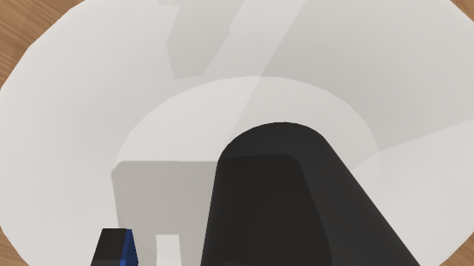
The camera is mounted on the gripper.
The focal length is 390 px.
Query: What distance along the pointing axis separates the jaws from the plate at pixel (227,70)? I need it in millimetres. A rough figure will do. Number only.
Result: 54
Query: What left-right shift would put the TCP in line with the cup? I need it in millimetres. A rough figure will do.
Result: right: 12
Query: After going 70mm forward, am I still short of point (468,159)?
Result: No.
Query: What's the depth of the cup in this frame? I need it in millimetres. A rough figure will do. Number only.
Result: 105
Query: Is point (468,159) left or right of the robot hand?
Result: right
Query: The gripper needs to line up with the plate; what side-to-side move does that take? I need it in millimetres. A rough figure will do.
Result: left: 3
